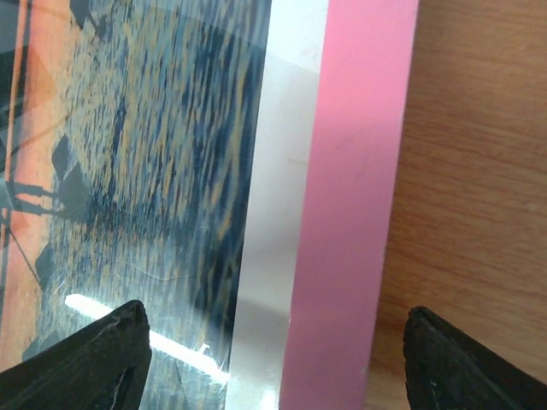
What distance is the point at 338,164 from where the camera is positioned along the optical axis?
7.7cm

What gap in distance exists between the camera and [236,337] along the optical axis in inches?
4.23

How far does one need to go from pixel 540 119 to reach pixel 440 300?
2.22 inches

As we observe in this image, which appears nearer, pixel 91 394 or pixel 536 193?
pixel 91 394

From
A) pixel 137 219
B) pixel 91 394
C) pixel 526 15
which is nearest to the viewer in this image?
pixel 91 394

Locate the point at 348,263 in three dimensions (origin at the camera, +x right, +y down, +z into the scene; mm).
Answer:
(17, 14, 76)

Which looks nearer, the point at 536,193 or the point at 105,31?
the point at 536,193

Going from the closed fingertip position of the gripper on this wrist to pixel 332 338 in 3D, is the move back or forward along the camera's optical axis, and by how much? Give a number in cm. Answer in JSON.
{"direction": "back", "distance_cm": 1.8}

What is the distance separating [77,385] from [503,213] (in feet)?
0.361

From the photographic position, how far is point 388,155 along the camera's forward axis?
0.074m

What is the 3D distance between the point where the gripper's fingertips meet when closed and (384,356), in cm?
3.5

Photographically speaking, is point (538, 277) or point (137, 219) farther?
point (137, 219)

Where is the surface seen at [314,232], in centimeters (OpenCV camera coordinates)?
(1.0, 0.7, 7.8)

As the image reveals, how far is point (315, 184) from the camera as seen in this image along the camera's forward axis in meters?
0.078

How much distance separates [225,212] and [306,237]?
37mm

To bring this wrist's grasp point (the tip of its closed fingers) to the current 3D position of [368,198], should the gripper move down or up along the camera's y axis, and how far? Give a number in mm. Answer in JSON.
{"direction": "up", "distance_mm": 34}

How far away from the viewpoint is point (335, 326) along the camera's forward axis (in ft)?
0.254

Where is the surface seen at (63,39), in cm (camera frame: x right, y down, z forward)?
(-7.6, -5.9, 12.0)

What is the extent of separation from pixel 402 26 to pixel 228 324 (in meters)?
0.096

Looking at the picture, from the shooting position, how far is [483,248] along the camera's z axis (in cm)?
9.3

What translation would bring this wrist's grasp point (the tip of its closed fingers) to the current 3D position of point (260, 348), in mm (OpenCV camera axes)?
(-6, 14, 10)

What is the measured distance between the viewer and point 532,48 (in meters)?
0.089

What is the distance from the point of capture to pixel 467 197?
9.4 cm

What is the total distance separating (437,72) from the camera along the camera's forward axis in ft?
0.310

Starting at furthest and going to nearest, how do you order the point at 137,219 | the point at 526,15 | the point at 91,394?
the point at 137,219, the point at 526,15, the point at 91,394

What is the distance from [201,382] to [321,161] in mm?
84

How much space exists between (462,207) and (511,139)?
0.022m
